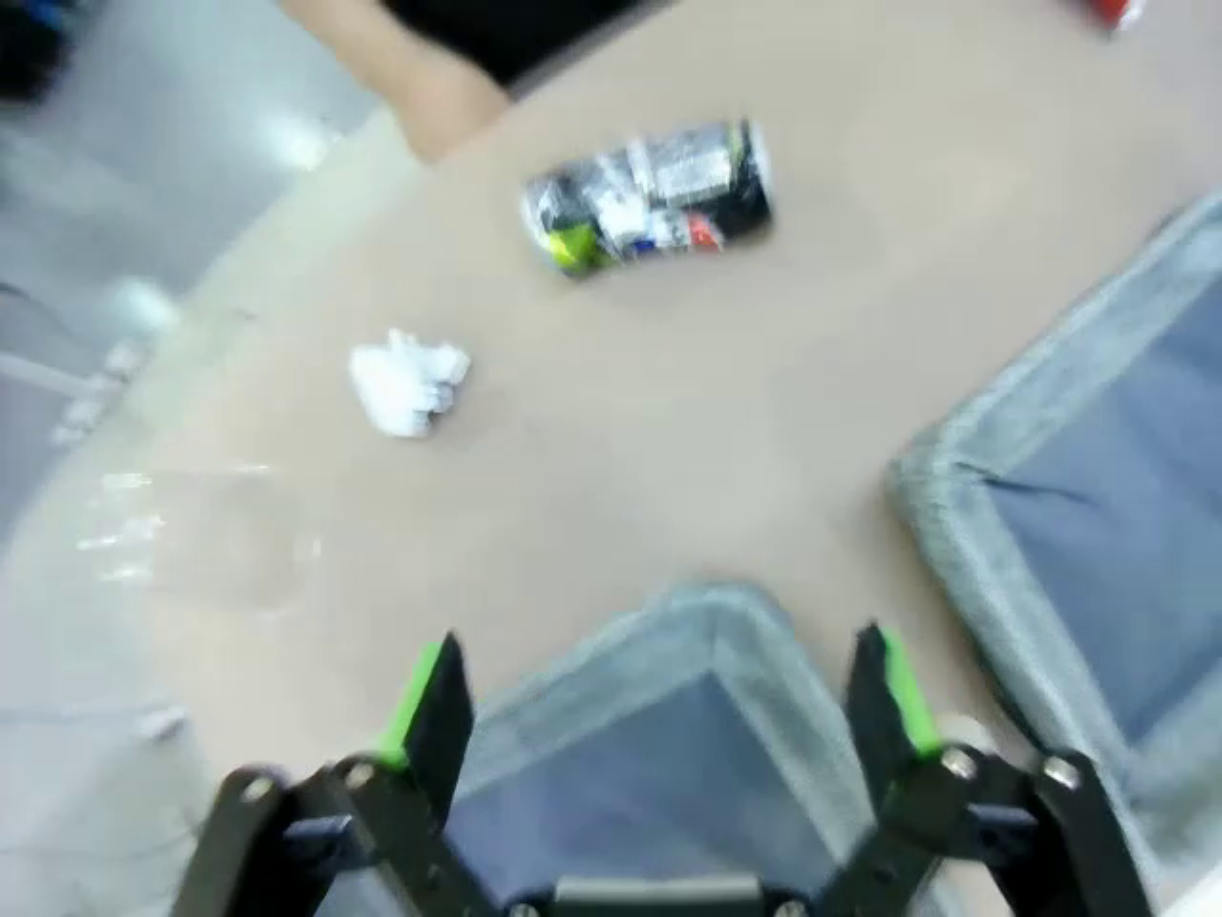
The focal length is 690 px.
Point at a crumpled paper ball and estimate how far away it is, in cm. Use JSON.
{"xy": [407, 381], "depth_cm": 33.4}
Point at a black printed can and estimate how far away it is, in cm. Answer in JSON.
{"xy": [648, 197], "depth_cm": 30.0}
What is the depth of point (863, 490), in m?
0.300
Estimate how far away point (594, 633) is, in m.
0.323
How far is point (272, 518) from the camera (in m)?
0.376
